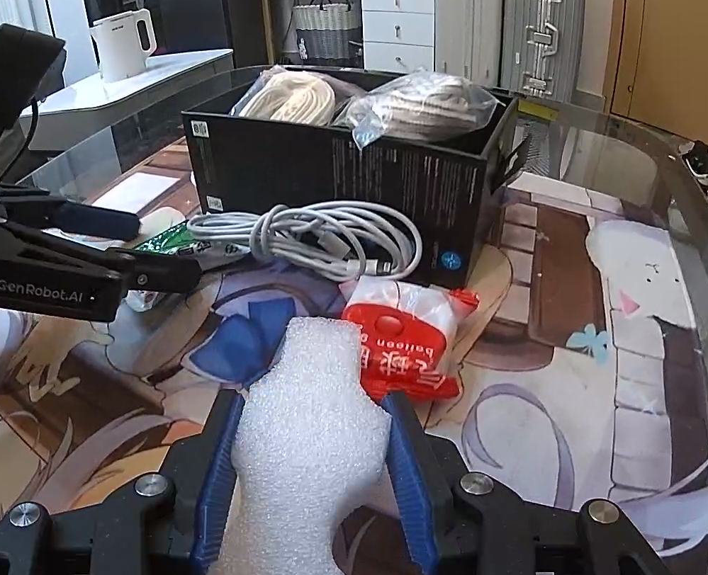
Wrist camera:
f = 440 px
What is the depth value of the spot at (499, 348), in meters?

Looks like 0.19 meters.

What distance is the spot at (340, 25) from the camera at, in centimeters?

Around 184 centimeters.

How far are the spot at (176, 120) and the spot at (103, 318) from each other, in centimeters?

I get 39 centimeters.

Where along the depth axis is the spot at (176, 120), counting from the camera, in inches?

About 18 inches from the camera.

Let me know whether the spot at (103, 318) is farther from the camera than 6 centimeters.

Yes

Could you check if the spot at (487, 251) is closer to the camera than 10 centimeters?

No

